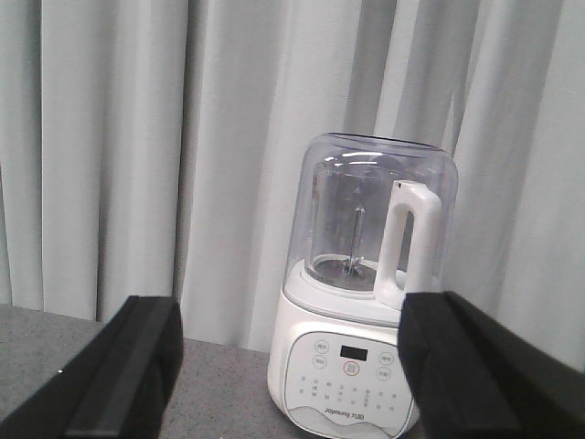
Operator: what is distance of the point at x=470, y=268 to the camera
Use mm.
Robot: 680 mm.
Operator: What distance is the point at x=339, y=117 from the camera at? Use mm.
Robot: 656 mm.
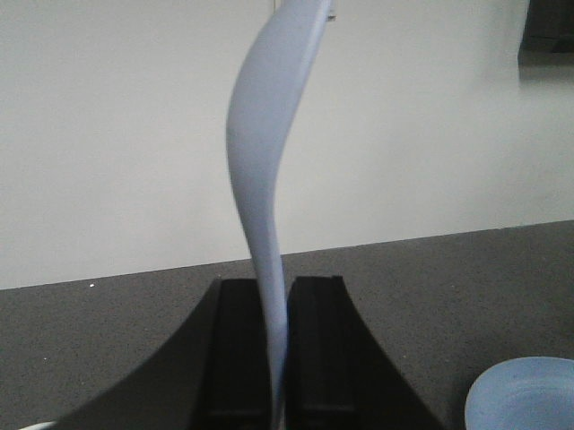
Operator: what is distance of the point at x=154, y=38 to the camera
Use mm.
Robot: 558 mm.
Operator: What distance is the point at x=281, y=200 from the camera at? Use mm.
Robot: 690 mm.
